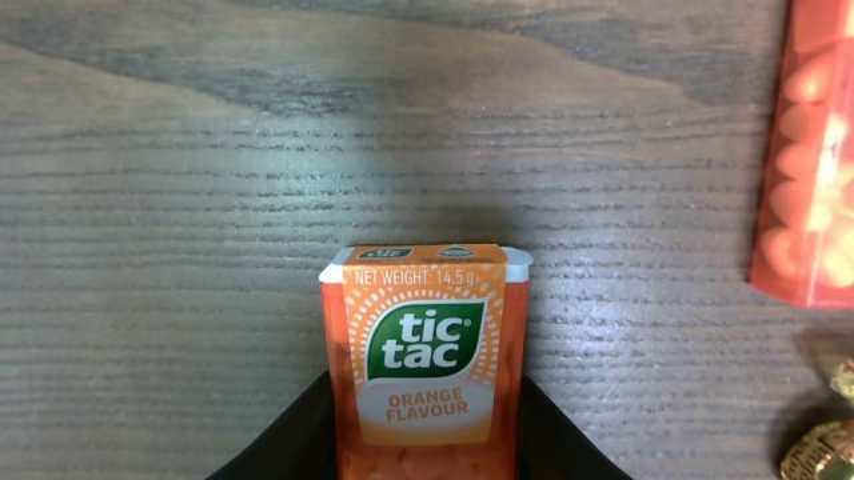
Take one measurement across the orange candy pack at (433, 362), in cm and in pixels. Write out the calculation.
True size ~ 3.4 cm
Edges: (330, 362), (521, 362)
Size in pixels = 521 - 330 = 191 px
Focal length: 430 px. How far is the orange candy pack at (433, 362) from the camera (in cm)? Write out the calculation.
Depth = focal length * true size / size in pixels = 430 * 3.4 / 191 = 7.7 cm
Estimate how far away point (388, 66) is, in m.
0.09
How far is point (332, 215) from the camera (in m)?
0.09
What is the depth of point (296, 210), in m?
0.09
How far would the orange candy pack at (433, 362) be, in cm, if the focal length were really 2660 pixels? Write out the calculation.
Depth = focal length * true size / size in pixels = 2660 * 3.4 / 191 = 47.4 cm
